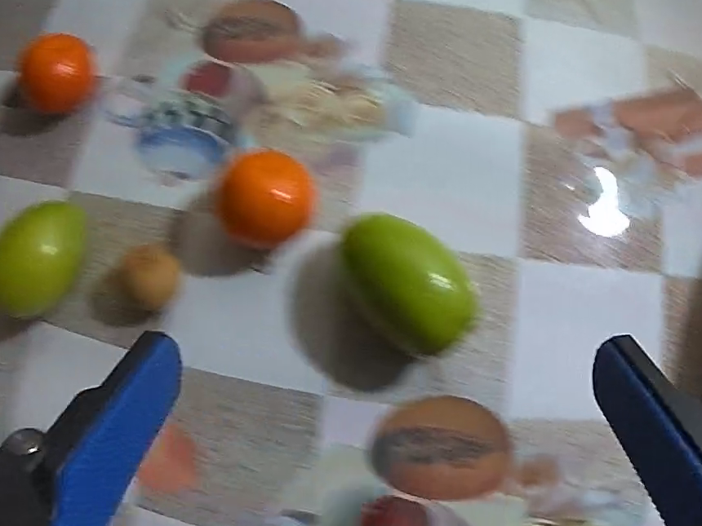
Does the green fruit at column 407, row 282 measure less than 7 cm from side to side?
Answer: yes
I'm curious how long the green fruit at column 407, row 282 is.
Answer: 5.3 cm
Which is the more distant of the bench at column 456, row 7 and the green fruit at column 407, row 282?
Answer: the bench
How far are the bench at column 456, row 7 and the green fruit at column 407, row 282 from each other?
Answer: 14.5 cm
